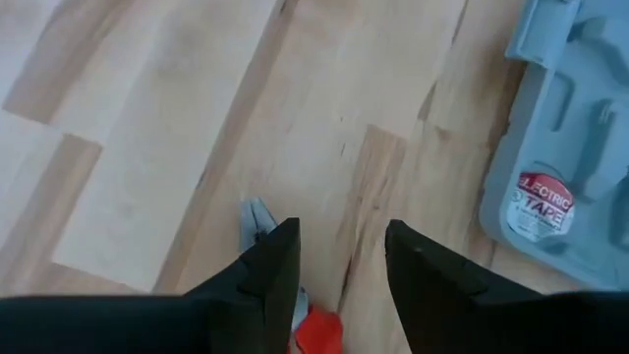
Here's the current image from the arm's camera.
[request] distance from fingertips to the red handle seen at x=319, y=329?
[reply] 47 millimetres
